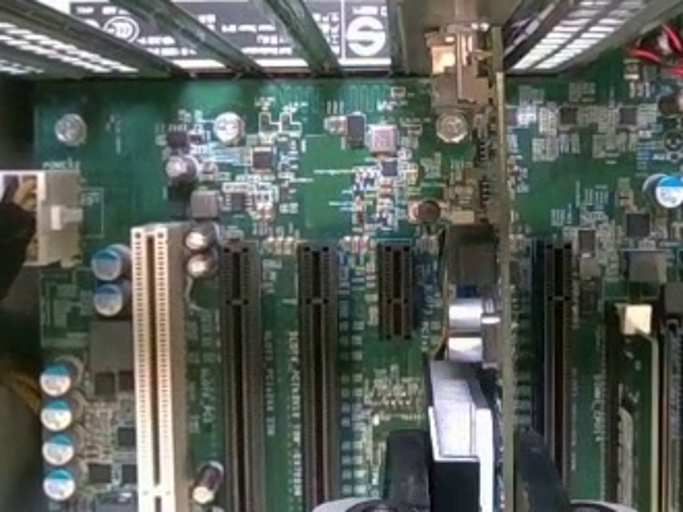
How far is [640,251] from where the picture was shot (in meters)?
0.211

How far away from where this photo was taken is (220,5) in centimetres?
13.2

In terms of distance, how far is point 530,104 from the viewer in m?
0.210

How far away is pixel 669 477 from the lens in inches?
8.50

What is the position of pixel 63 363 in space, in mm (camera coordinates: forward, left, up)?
(221, 73, -28)

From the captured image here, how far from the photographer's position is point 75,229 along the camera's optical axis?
0.707ft

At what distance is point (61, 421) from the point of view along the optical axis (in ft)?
0.719

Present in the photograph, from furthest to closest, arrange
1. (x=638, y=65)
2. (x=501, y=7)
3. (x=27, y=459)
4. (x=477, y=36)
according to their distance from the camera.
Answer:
1. (x=27, y=459)
2. (x=638, y=65)
3. (x=477, y=36)
4. (x=501, y=7)

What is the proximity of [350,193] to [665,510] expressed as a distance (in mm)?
120

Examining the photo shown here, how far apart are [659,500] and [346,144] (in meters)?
0.127

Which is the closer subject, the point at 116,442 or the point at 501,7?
the point at 501,7

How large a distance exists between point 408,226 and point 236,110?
0.055 meters

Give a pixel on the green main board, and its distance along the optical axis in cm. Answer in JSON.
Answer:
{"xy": [323, 177], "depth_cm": 21.5}

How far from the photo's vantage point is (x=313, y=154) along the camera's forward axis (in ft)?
0.706

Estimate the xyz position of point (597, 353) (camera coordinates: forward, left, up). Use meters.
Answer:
(0.215, -0.068, -0.026)

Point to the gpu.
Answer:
(460,425)

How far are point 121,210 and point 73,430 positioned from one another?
0.059m

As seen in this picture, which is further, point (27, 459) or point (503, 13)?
point (27, 459)

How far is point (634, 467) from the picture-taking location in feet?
0.712
